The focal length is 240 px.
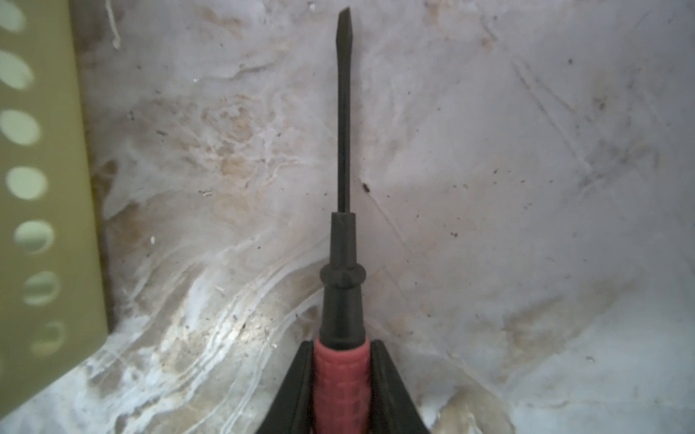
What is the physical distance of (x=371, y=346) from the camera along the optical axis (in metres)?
0.09

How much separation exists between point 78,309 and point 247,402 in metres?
0.07

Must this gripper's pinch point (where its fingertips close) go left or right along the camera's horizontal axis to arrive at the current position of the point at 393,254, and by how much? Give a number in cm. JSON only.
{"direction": "right", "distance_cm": 2.1}

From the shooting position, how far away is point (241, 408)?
0.10 metres

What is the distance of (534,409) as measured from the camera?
102mm

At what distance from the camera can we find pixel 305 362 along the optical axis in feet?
0.26

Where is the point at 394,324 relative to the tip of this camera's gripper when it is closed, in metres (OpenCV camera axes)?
(0.022, -0.008, 0.004)

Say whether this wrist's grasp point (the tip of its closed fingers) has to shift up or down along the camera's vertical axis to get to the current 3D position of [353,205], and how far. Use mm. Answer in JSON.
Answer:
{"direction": "up", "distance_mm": 53}

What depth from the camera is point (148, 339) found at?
0.323 feet

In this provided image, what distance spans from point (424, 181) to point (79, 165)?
0.413ft

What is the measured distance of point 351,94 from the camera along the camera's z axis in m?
0.09

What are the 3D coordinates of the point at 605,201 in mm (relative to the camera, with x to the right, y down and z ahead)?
(104, -5, 95)

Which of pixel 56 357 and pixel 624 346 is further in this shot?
pixel 624 346

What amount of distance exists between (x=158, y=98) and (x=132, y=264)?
61 millimetres

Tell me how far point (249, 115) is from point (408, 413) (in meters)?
0.10

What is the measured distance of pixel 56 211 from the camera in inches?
3.09

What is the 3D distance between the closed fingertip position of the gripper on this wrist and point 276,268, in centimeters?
3.9

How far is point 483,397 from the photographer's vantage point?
101 mm

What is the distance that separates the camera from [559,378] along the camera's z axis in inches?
3.97

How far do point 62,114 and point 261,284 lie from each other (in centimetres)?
8.5

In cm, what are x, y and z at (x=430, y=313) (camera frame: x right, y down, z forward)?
(3.6, 3.8, 9.8)

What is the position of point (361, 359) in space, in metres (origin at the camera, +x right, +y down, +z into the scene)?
(0.006, 0.043, 0.078)

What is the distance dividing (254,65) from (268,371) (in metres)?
0.11
